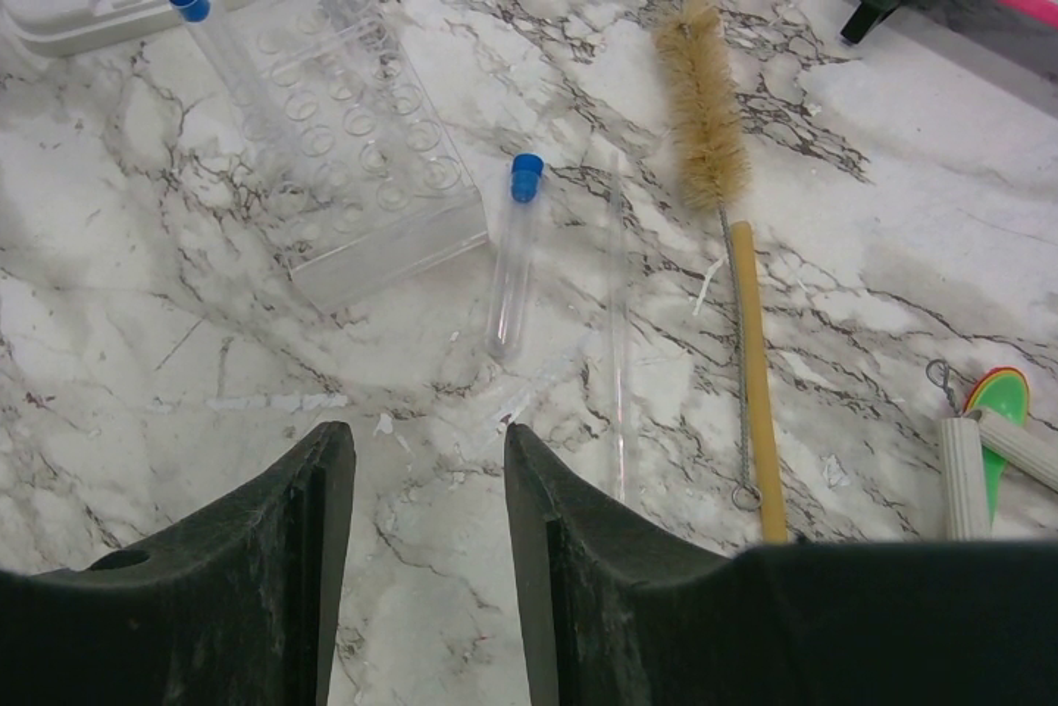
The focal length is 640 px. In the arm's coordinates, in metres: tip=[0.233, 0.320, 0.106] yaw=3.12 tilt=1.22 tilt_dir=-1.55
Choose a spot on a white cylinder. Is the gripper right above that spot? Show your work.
White cylinder: at (957, 430)
Spot straight below the gripper: (468, 491)
Error right in the image: about 0.155 m
Error up in the image: about 0.011 m
Image right, in the arm's axes = (cos(yaw), sin(yaw)) = (cos(3.12), sin(3.12)) = (-1.000, 0.022)
Image up, in the arm's axes = (-sin(yaw), cos(yaw)) = (-0.022, -1.000)
Move = error right * image right + error up * image up = 0.155 * (-1.000, 0.022) + 0.011 * (-0.022, -1.000) = (-0.155, -0.008) m
New position = tip + move = (0.233, 0.320) + (-0.155, -0.008) = (0.078, 0.312) m
Length of the move = sqrt((-0.155)^2 + (-0.008)^2) = 0.155 m
Lined up (within 0.02 m)? 0.155 >= 0.02, so no
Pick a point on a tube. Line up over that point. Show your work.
Tube: at (507, 305)
Spot straight below the gripper: (468, 491)
Error right in the image: about 0.016 m
Error up in the image: about 0.071 m
Image right, in the arm's axes = (cos(yaw), sin(yaw)) = (cos(3.12), sin(3.12)) = (-1.000, 0.022)
Image up, in the arm's axes = (-sin(yaw), cos(yaw)) = (-0.022, -1.000)
Move = error right * image right + error up * image up = 0.016 * (-1.000, 0.022) + 0.071 * (-0.022, -1.000) = (-0.018, -0.071) m
New position = tip + move = (0.233, 0.320) + (-0.018, -0.071) = (0.215, 0.249) m
Length of the move = sqrt((-0.018)^2 + (-0.071)^2) = 0.073 m
Lined up to begin with (within 0.02 m)? 0.073 >= 0.02, so no
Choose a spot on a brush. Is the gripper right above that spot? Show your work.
Brush: at (707, 131)
Spot straight below the gripper: (468, 491)
Error right in the image: about 0.097 m
Error up in the image: about 0.132 m
Image right, in the arm's axes = (cos(yaw), sin(yaw)) = (cos(3.12), sin(3.12)) = (-1.000, 0.022)
Image up, in the arm's axes = (-sin(yaw), cos(yaw)) = (-0.022, -1.000)
Move = error right * image right + error up * image up = 0.097 * (-1.000, 0.022) + 0.132 * (-0.022, -1.000) = (-0.100, -0.130) m
New position = tip + move = (0.233, 0.320) + (-0.100, -0.130) = (0.133, 0.190) m
Length of the move = sqrt((-0.100)^2 + (-0.130)^2) = 0.164 m
Lined up (within 0.02 m)? 0.164 >= 0.02, so no
